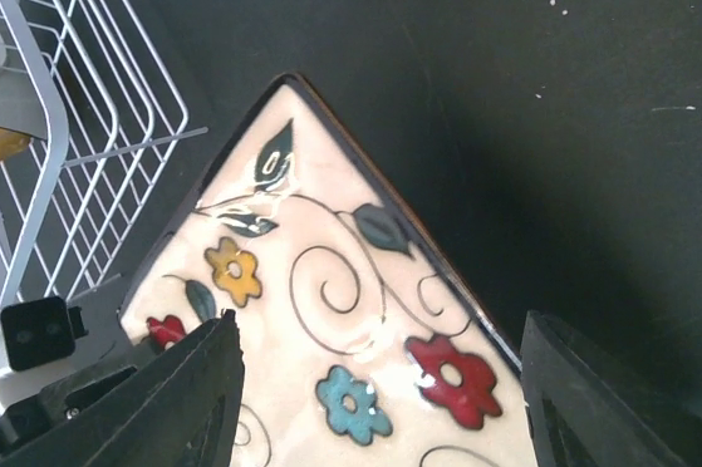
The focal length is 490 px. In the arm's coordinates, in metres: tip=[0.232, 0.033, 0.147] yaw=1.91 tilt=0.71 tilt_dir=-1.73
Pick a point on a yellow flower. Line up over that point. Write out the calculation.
Yellow flower: pixel (235, 265)
Going straight down, the gripper lands at: (583, 210)
Offset right in the picture ≈ -0.126 m
Offset up in the picture ≈ -0.027 m
Picture right, in the arm's axes = (cos(yaw), sin(yaw)) = (cos(1.91), sin(1.91)) = (-0.333, 0.943)
Picture up, in the arm's axes = (-sin(yaw), cos(yaw)) = (-0.943, -0.333)
Move = offset right × picture right + offset up × picture up = -0.126 × (-0.333, 0.943) + (-0.027) × (-0.943, -0.333) = (0.067, -0.110) m
New position = tip + move = (0.232, 0.033) + (0.067, -0.110) = (0.299, -0.077) m
Distance to move = √(0.067² + (-0.110)²) = 0.129 m
Lined up before the move (within 0.02 m)? 0.129 ≥ 0.02, so no
